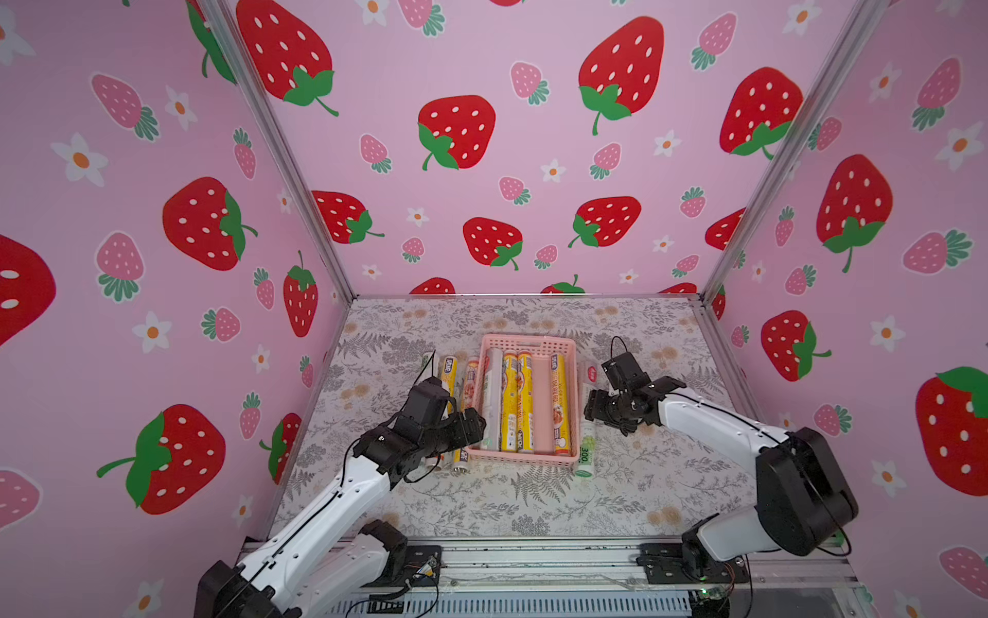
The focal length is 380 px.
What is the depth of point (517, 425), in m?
0.926
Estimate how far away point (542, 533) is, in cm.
79.6
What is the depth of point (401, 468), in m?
0.550
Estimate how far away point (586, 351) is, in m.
1.098
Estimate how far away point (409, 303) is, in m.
1.226
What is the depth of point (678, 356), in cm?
108.8
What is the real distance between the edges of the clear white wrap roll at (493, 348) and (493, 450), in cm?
28.8
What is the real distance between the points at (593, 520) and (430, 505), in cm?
35.9
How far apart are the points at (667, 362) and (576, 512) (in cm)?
50.2
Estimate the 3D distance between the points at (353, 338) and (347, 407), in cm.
23.2
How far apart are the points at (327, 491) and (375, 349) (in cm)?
65.4
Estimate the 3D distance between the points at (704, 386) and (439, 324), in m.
0.784
